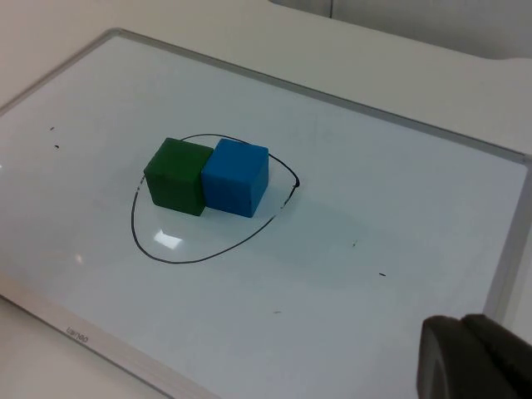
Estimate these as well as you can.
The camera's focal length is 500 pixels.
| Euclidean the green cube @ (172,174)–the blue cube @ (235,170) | 57mm |
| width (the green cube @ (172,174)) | 53mm |
